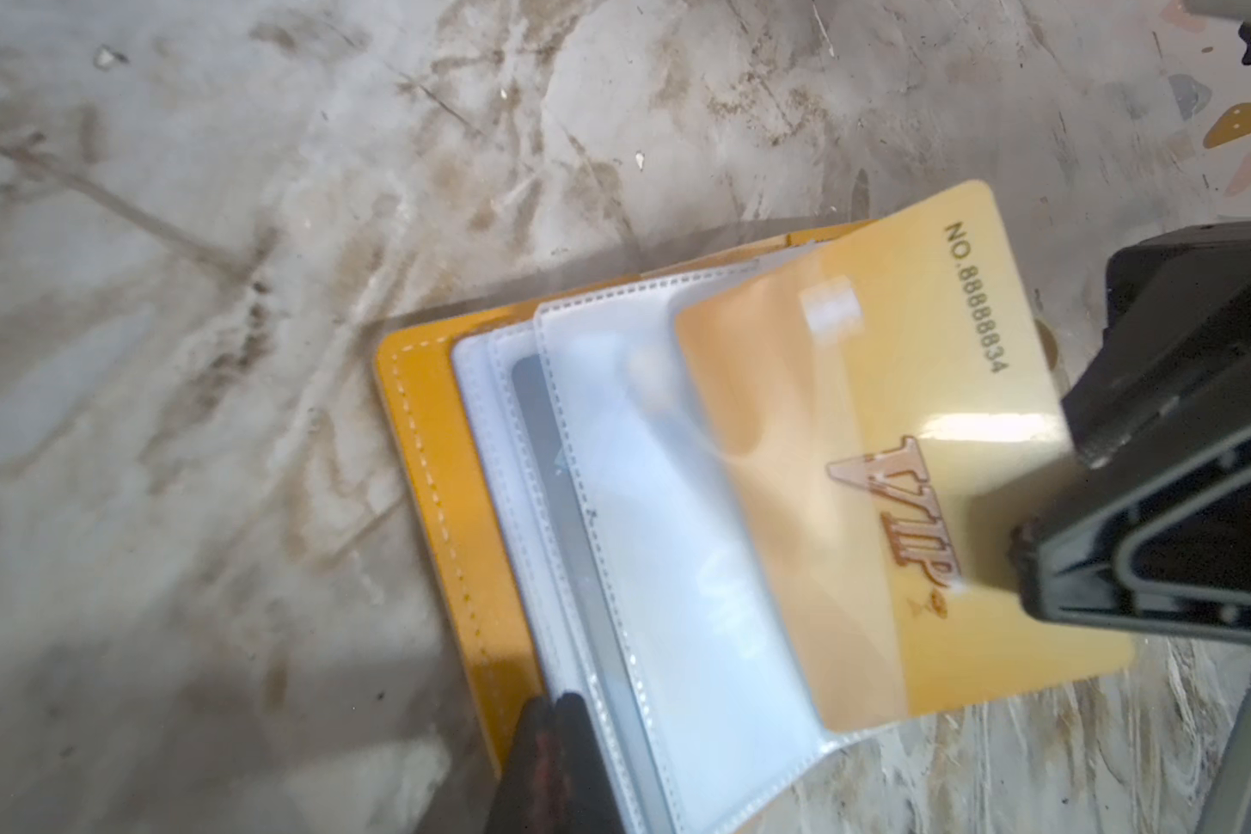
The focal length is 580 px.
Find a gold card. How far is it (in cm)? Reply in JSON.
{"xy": [868, 371], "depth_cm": 10.3}
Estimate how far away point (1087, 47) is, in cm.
35.3
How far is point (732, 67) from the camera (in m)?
0.17
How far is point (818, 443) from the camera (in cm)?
10.4
